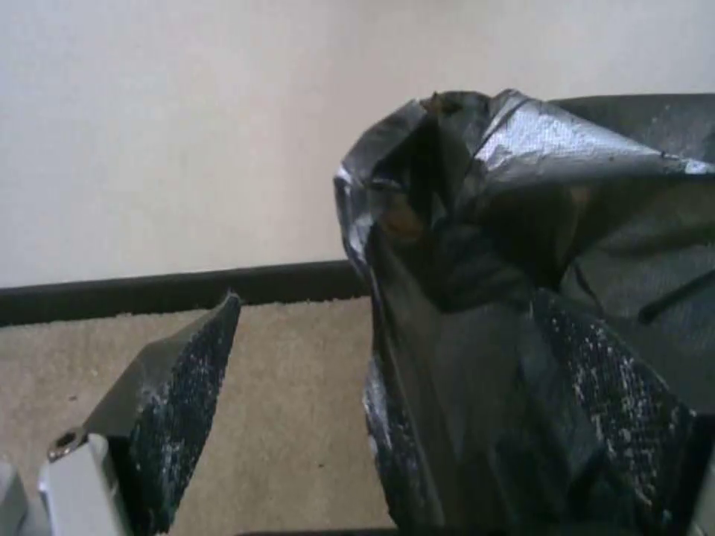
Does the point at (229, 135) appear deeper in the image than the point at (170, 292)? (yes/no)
No
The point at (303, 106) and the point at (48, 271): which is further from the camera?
The point at (48, 271)
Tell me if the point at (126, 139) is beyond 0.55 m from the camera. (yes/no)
No
